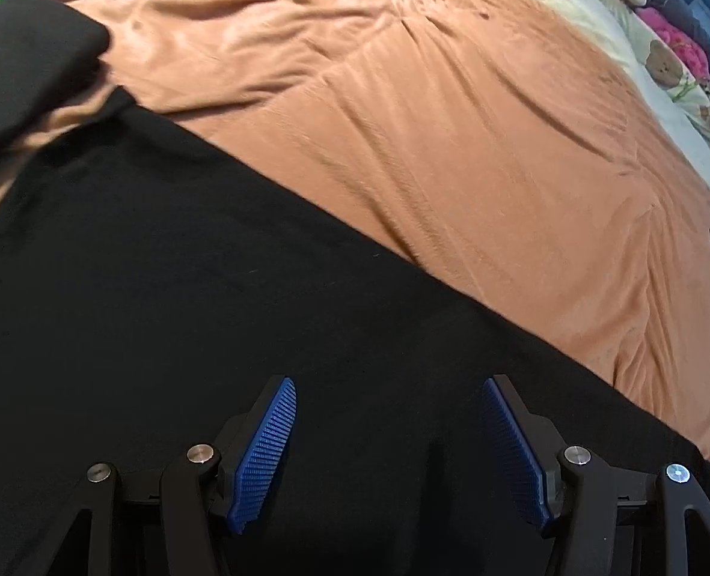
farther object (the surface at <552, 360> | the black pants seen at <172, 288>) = The surface at <552, 360>.
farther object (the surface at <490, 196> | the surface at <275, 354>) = The surface at <490, 196>.
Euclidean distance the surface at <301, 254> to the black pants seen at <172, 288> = 2.4 in.
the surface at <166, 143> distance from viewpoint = 6.6 in.
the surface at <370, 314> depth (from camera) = 6.8 in.
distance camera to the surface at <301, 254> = 6.8 in.
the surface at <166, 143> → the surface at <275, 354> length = 4.9 in.
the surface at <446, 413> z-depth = 6.4 in.
